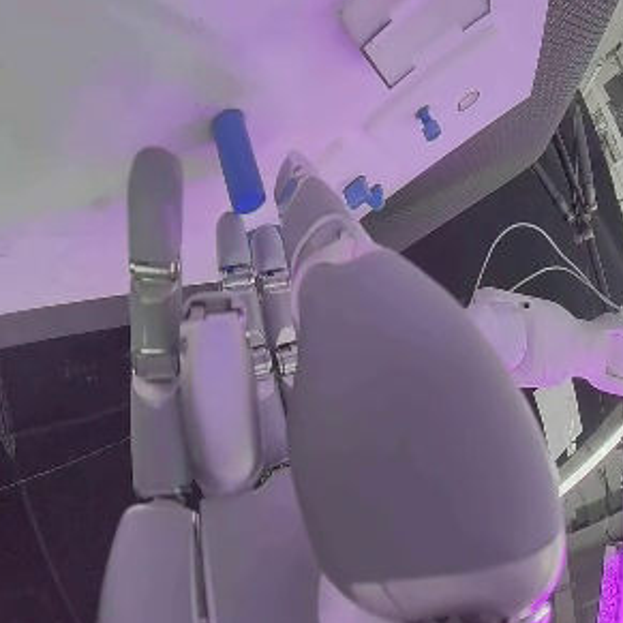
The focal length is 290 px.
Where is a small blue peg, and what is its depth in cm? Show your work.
Pixel: (238, 161)
Opposite edges: (225, 109), (251, 213)
Size in the image = sqrt((251 - 225)**2 + (213 - 109)**2) = 107 px
Actual size ~ 4.5 cm
Depth = focal length * actual size / size in the image = 290 * 4.5 / 107 = 12.2 cm
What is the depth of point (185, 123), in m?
0.12
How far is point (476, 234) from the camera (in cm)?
72.7
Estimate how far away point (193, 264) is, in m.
0.25
